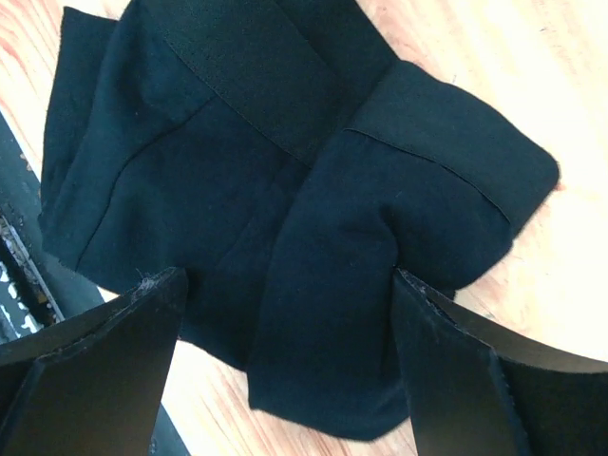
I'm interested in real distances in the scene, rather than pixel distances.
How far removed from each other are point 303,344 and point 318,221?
0.143 ft

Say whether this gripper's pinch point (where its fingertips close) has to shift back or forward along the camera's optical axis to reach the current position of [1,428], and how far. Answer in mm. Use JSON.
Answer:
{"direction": "back", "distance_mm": 90}

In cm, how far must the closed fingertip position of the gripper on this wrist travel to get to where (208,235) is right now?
3.3

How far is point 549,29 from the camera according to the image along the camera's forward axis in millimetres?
172

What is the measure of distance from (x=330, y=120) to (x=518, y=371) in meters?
0.119

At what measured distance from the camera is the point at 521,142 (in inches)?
5.95

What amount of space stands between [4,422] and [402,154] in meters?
0.125

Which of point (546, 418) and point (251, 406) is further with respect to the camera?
point (251, 406)

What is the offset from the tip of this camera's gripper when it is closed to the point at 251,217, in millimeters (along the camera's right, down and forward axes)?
(-14, -23, 4)

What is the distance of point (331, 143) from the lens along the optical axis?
146mm

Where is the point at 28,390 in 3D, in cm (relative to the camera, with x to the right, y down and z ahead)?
(-4.4, 2.6, 6.4)

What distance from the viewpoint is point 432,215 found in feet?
0.445

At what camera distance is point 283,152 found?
157 millimetres

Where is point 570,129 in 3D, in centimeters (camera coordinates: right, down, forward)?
(11.6, -4.3, 17.6)

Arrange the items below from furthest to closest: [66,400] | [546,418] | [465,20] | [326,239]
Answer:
[465,20] > [326,239] > [66,400] > [546,418]

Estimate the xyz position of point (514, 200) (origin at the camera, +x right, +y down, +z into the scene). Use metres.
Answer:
(0.075, -0.010, 0.146)

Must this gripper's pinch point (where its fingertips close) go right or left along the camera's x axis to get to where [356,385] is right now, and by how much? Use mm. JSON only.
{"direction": "right", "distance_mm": 25}

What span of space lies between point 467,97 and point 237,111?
87 millimetres

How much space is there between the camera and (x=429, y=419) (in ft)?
0.331

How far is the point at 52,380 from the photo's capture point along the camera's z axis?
0.070 m

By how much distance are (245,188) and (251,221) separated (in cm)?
1.3

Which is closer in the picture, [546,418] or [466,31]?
[546,418]

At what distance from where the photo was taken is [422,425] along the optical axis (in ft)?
0.355

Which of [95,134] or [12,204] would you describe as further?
[12,204]

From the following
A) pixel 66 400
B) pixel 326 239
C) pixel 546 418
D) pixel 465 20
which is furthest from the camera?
pixel 465 20

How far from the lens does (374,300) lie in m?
0.141

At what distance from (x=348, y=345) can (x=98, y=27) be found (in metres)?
0.156
